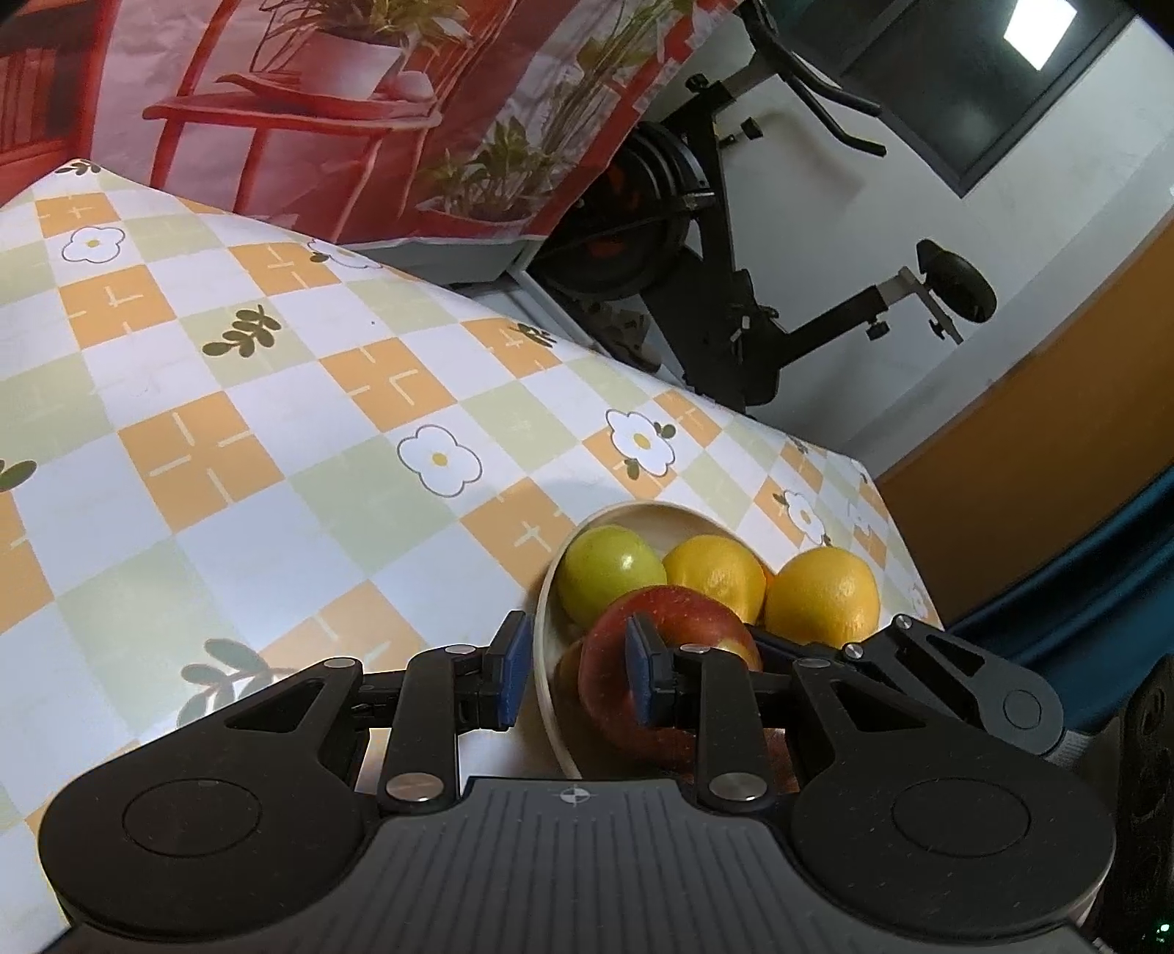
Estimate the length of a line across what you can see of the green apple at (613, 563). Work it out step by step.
Actual size ≈ 4.2 cm
Opposite edges: (558, 596), (646, 544)
Apparent size = √((646 - 558)² + (596 - 544)²) = 102 px
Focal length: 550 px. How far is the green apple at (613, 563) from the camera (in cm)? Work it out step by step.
Depth = focal length · actual size / apparent size = 550 · 4.2 / 102 = 22.6 cm
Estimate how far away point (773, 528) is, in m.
0.408
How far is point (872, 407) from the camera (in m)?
1.350
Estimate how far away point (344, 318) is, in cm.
27.9
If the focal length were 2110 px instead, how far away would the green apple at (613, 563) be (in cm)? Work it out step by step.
Depth = focal length · actual size / apparent size = 2110 · 4.2 / 102 = 86.9 cm
